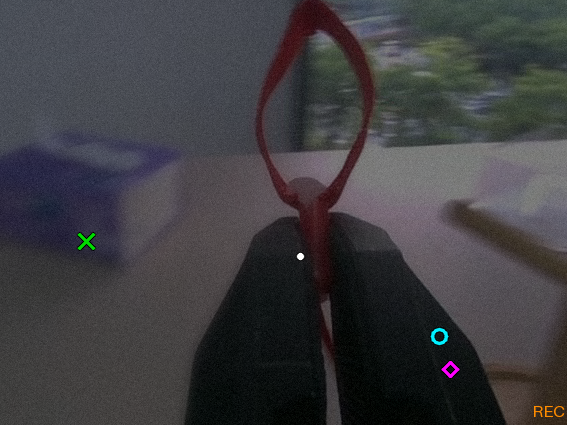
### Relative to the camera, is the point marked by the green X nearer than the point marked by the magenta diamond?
No.

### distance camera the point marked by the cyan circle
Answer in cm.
7 centimetres.

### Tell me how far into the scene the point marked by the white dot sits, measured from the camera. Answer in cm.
8 centimetres.

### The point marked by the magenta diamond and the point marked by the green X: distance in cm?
40 centimetres.

